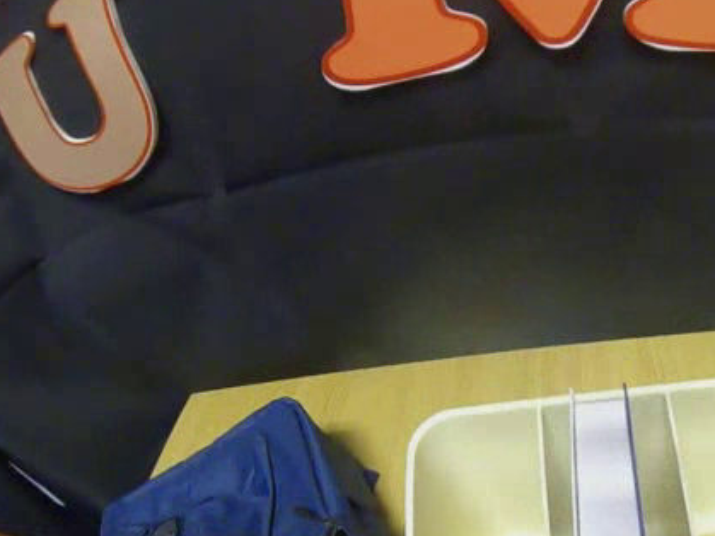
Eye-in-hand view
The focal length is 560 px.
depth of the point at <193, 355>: 0.69 m
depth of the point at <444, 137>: 0.42 m
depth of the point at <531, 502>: 0.36 m
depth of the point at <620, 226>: 0.43 m
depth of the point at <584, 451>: 0.21 m
